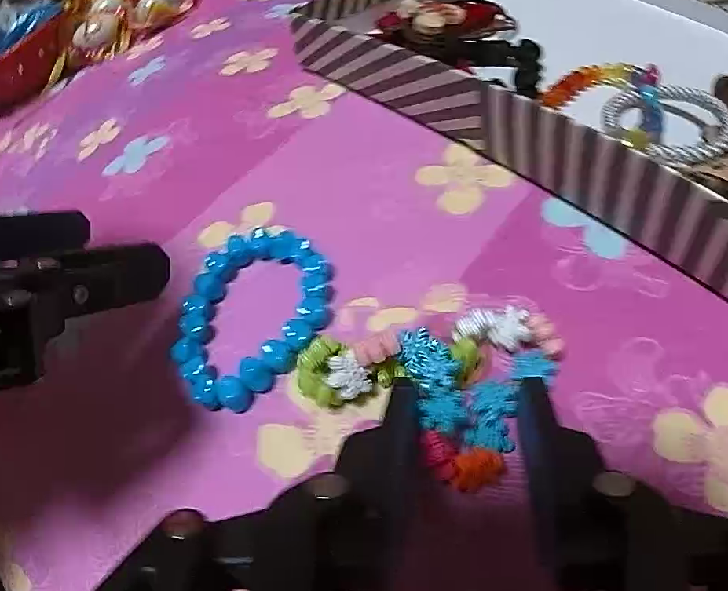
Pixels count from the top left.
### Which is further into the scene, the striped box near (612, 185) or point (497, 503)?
The striped box near (612, 185), by depth.

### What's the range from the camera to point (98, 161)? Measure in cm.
Close to 26.4 cm.

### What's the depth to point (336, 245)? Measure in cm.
Roughly 17.6 cm.

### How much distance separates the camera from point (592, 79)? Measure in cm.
The camera is 20.1 cm from point (592, 79).

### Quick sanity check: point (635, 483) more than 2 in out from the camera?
Yes

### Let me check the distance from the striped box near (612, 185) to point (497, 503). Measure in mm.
Best guess: 104 mm.

